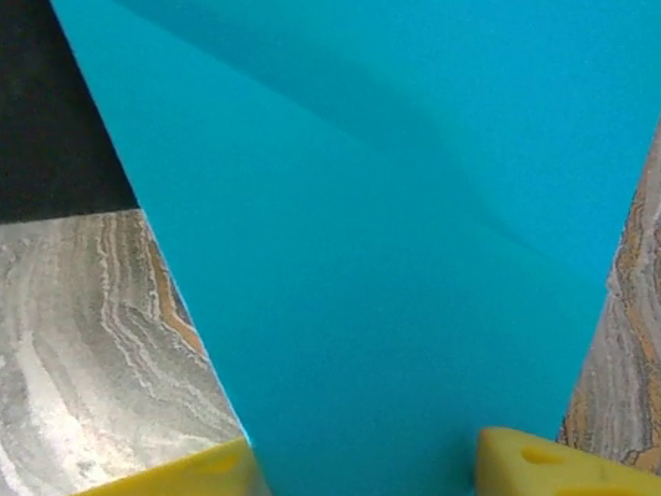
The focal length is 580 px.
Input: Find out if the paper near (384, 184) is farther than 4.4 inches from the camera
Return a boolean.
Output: False
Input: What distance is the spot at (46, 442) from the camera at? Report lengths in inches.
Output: Its depth is about 4.6 inches.
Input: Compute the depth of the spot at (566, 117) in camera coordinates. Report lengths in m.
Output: The spot at (566, 117) sits about 0.088 metres away.
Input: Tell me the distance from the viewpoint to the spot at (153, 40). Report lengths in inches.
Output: I'd say 2.5 inches.
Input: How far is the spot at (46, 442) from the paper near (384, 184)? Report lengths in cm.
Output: It's about 8.6 centimetres.
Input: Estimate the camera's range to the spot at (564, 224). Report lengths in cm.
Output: The spot at (564, 224) sits about 9.2 centimetres away.
